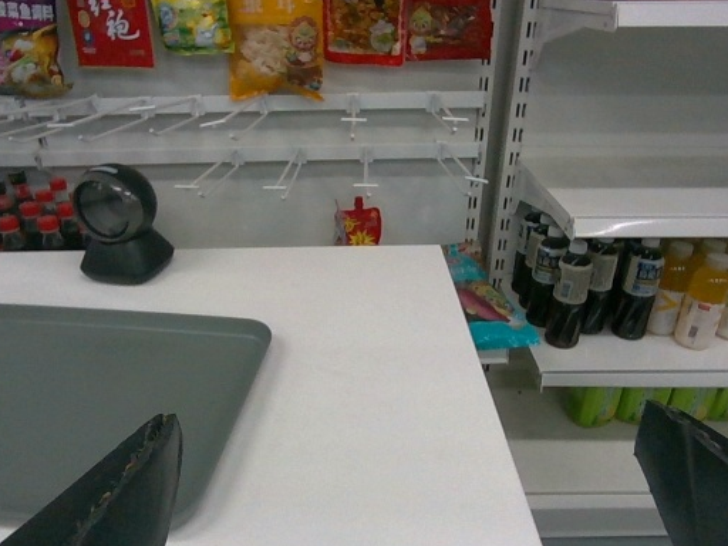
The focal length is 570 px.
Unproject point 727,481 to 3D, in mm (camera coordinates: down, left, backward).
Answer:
(30, -52, -80)

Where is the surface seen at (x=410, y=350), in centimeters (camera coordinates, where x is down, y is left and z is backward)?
(7.6, -4.5, -55.6)

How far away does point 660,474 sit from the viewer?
0.094 metres

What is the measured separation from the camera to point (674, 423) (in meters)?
0.091

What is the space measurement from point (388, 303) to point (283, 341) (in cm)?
13.2

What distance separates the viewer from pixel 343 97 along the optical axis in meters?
1.082

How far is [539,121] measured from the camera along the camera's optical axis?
113.1 centimetres

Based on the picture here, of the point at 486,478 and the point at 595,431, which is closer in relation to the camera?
the point at 486,478

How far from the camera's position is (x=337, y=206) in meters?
1.196

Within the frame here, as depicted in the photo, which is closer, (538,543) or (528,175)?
(538,543)

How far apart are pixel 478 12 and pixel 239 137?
0.489 meters

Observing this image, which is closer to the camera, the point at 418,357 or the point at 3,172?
the point at 418,357

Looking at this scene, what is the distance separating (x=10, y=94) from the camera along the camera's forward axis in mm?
1048

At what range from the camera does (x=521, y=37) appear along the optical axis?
3.493 feet

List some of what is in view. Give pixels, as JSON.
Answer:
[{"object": "white shelf", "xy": [659, 205]}]

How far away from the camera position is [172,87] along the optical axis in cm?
107.3

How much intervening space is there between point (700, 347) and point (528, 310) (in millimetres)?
313

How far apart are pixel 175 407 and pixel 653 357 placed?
2.921 ft
